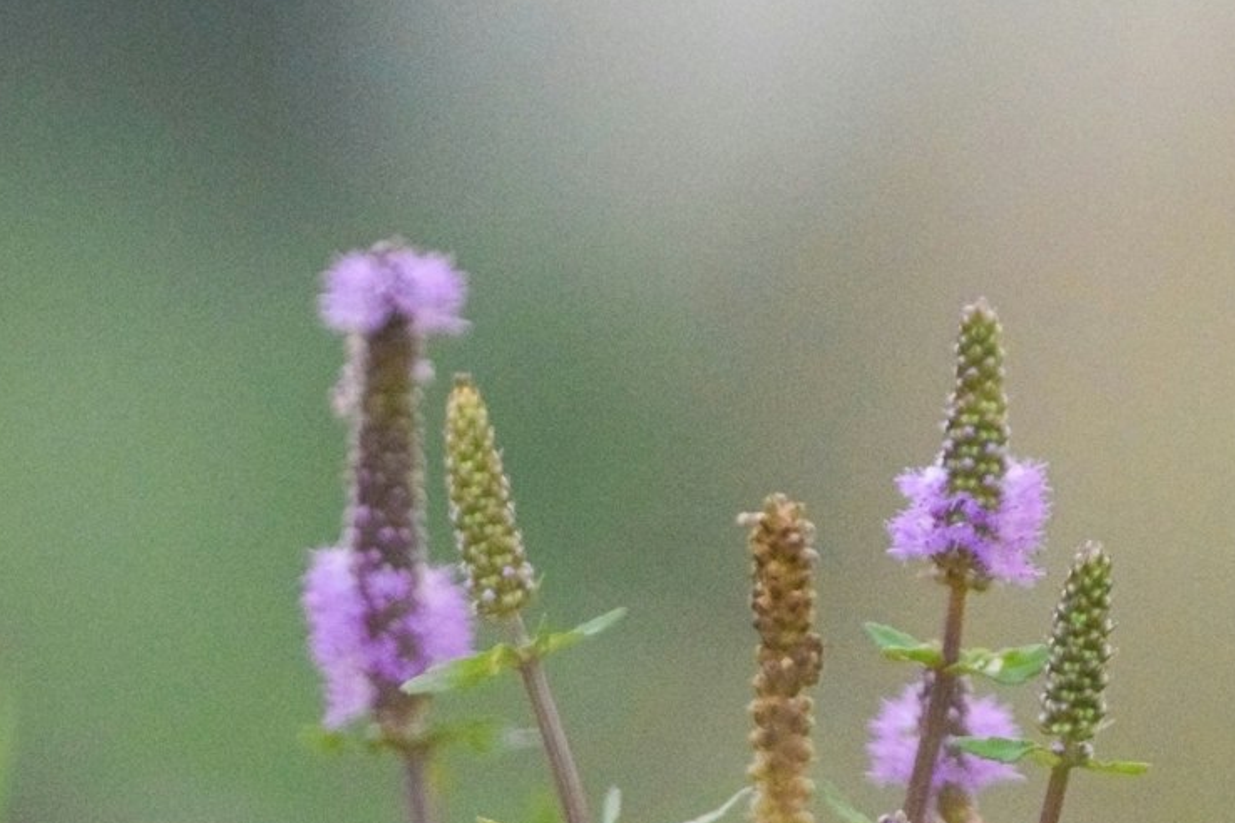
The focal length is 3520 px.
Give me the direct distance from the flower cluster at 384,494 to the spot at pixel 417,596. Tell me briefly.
The distance is about 1.3 centimetres.
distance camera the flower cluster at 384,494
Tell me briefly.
About 42.2 centimetres from the camera.
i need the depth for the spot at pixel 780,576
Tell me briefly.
37.5 centimetres.
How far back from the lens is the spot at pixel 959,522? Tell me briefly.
Depth: 37.5 centimetres.
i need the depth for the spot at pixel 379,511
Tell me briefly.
The spot at pixel 379,511 sits about 42.2 centimetres away.
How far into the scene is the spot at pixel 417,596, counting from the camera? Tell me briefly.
42.6 centimetres from the camera.
